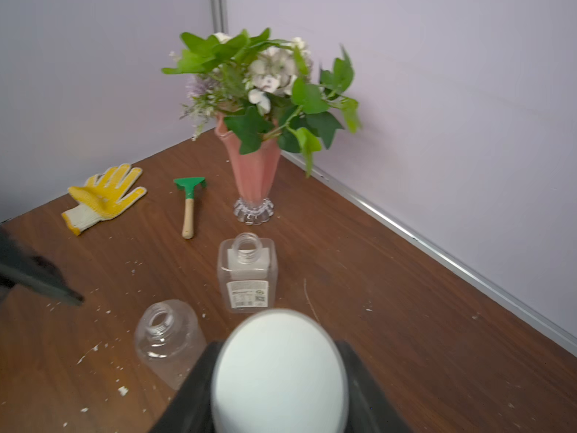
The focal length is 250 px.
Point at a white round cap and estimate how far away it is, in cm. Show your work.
Position in the image: (278, 384)
Edges: (214, 371), (344, 371)
Size in pixels = 344 - 214 = 130 px
Real size: about 4.0 cm
Distance from the camera = focal length * real size / size in pixels = 250 * 4.0 / 130 = 7.7 cm
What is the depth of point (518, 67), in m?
0.324
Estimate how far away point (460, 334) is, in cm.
44.3
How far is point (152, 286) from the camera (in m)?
0.462
